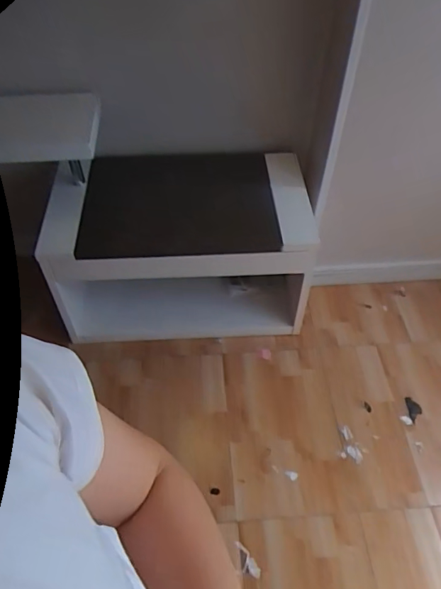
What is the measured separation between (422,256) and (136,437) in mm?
1705

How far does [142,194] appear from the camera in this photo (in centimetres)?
159.3

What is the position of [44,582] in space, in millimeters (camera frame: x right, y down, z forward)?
(-95, 156, 254)

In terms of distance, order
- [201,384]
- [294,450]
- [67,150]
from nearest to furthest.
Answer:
[67,150]
[294,450]
[201,384]

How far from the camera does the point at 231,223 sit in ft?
5.121

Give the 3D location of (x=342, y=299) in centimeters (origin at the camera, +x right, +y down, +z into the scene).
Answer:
(46.8, 1.8, 181.4)

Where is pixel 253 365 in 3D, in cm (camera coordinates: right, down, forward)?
(11.5, 24.9, 164.4)

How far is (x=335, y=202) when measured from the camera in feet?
5.712

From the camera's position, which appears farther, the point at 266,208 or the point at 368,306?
the point at 368,306

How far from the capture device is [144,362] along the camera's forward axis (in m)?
1.671

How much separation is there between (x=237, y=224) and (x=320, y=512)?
916 millimetres

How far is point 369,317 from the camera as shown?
177.9 cm

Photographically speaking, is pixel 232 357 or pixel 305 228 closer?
pixel 305 228

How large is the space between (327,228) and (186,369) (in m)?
0.734

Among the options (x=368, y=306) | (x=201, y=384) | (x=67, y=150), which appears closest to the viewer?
(x=67, y=150)

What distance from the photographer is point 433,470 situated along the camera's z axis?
144.1cm

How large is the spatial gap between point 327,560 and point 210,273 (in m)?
0.878

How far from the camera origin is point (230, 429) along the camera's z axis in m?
1.527

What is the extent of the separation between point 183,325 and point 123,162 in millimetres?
630

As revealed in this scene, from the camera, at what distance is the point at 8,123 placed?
1324 mm

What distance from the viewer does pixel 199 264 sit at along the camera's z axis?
1.426 m

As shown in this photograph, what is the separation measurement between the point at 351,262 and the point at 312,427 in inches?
26.50

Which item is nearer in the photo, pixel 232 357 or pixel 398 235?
pixel 232 357
